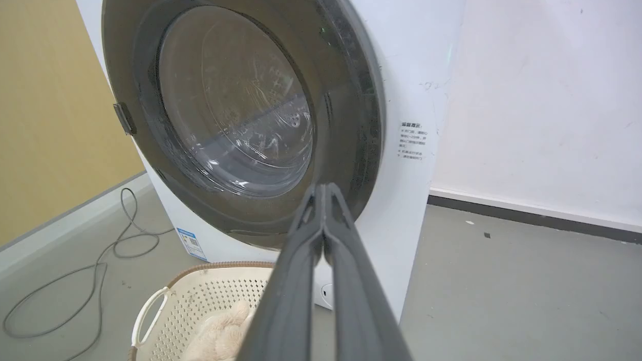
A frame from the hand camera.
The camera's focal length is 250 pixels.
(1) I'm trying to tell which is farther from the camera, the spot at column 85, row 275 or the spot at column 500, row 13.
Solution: the spot at column 85, row 275
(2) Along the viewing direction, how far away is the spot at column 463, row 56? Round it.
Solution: 67 cm
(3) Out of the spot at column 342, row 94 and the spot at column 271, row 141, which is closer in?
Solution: the spot at column 342, row 94
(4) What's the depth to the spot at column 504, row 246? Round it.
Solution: 75 cm
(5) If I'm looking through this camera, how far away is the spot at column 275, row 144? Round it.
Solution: 46 cm
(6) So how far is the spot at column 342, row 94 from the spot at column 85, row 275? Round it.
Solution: 98 cm
